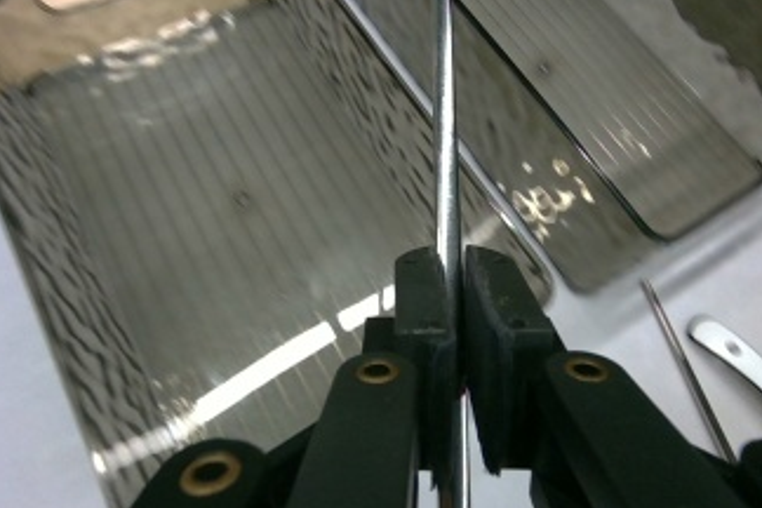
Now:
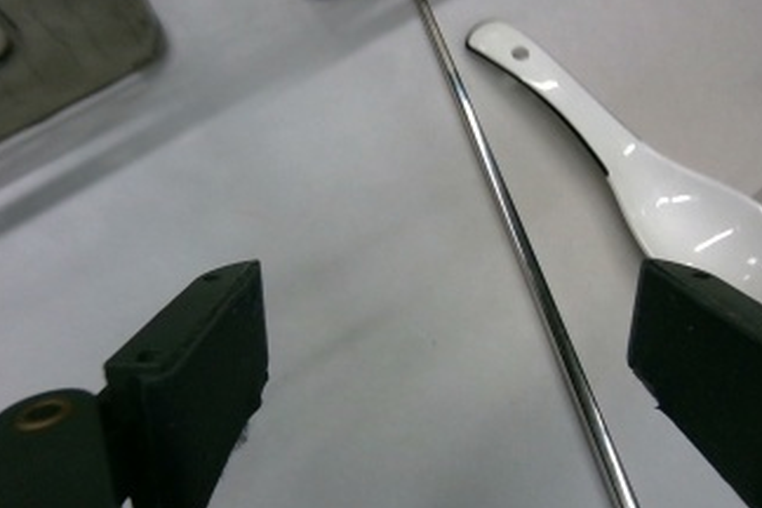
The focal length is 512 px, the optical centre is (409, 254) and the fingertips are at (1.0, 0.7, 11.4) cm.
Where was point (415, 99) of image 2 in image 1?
[658, 375]
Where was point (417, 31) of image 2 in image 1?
[652, 323]
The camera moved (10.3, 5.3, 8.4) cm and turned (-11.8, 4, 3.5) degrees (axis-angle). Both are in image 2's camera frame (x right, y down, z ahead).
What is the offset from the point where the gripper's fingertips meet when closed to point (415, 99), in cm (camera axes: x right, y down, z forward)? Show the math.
In image 1: (658, 375)
Lens distortion: small
With the camera's turn undone = (658, 375) rotated by (11.8, -4, -3.5) degrees = (613, 252)
Parallax in x = 613 - 415 = 198 px
Pixels from centre = 613 - 409 = 204 px
Depth = (focal length · move right - pixels from centre · move ahead) / parallax = (512 · 10.3 - 204 · 8.4) / 198 = (5273.6 - 1713.6) / 198 = 3560 / 198 = 18.0 cm
Right of the camera = (x - centre x) · depth / focal length = (415 - 409) · 18.0 / 512 = 0.2 cm
Down from the camera = (y - centre y) · depth / focal length = (99 - 254) · 18.0 / 512 = -5.4 cm
From the fingertips = (right, down, depth) - fingertips = (0.2, -5.4, 18.0) - (1.0, 0.7, 11.4) = (-0.8, -6.1, 6.6) cm
If I closed now, would that point be between the fingertips? no
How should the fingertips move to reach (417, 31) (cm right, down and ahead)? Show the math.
In image 1: (652, 323)
Lens distortion: small
With the camera's turn undone = (652, 323) rotated by (11.8, -4, -3.5) degrees = (609, 203)
Parallax in x = 609 - 417 = 192 px
Pixels from centre = 609 - 409 = 200 px
Depth = (focal length · move right - pixels from centre · move ahead) / parallax = (512 · 10.3 - 200 · 8.4) / 192 = (5273.6 - 1680) / 192 = 3593.6 / 192 = 18.7 cm
Right of the camera = (x - centre x) · depth / focal length = (417 - 409) · 18.7 / 512 = 0.3 cm
Down from the camera = (y - centre y) · depth / focal length = (31 - 254) · 18.7 / 512 = -8.1 cm
From the fingertips = (right, down, depth) - fingertips = (0.3, -8.1, 18.7) - (1.0, 0.7, 11.4) = (-0.7, -8.8, 7.3) cm
If I closed now, would that point be between the fingertips? no
